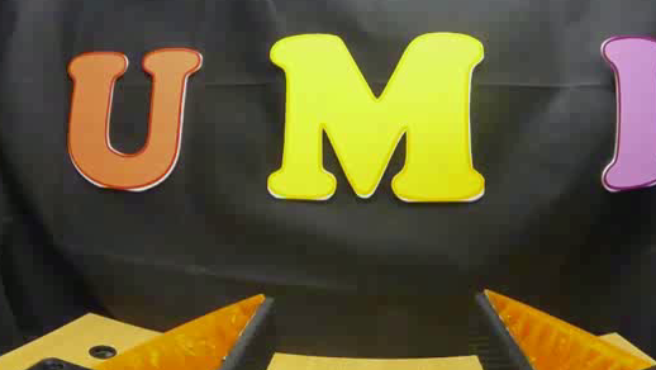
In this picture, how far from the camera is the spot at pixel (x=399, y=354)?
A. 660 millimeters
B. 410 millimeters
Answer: A
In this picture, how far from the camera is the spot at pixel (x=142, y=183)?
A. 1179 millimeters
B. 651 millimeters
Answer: B
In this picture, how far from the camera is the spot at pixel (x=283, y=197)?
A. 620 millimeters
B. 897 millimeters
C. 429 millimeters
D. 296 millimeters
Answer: A
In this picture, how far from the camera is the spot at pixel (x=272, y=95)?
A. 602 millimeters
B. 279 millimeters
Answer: A
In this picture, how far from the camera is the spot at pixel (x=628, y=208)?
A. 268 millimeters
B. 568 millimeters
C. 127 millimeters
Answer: B
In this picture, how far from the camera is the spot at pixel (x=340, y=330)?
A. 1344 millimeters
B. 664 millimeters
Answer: B
